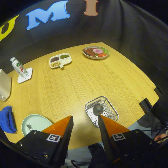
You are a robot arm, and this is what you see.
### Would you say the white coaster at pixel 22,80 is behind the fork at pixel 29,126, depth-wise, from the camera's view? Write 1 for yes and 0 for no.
1

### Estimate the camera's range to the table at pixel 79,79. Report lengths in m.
0.384 m

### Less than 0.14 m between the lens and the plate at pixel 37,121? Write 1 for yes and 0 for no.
0

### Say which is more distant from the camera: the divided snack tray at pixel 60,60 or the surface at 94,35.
the surface at 94,35

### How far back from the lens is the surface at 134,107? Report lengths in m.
0.277 m

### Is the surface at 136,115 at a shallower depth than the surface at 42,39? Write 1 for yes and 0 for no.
1

